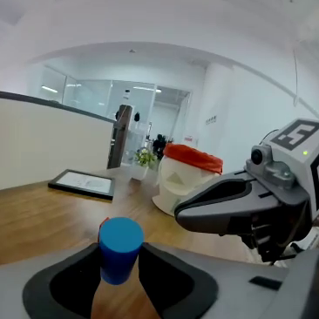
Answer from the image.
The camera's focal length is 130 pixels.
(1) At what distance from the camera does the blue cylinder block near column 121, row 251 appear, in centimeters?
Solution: roughly 6.8 cm
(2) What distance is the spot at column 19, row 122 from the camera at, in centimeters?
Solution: roughly 27.1 cm
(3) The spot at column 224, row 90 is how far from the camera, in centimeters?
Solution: roughly 181.8 cm
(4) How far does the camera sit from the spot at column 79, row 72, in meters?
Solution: roughly 3.179 m
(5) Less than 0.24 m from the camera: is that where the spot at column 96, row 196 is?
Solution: no
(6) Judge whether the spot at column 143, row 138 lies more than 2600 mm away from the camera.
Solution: yes
